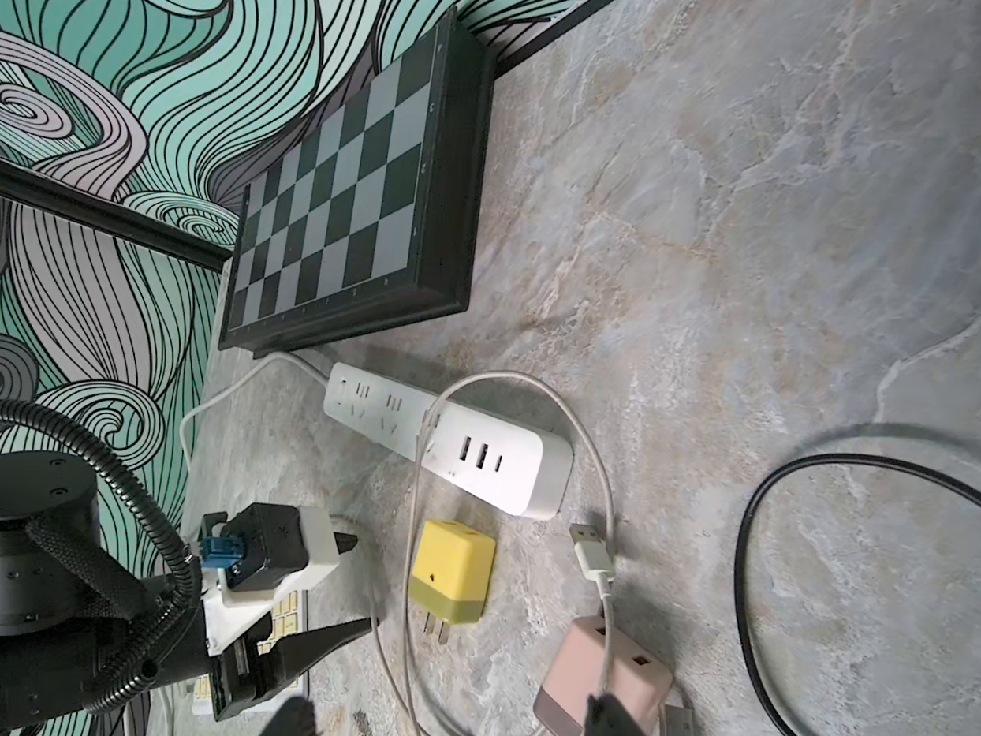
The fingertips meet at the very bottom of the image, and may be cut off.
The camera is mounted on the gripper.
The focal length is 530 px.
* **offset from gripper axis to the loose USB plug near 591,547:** Right 0.066 m / down 0.065 m
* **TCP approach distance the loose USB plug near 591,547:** 0.127 m
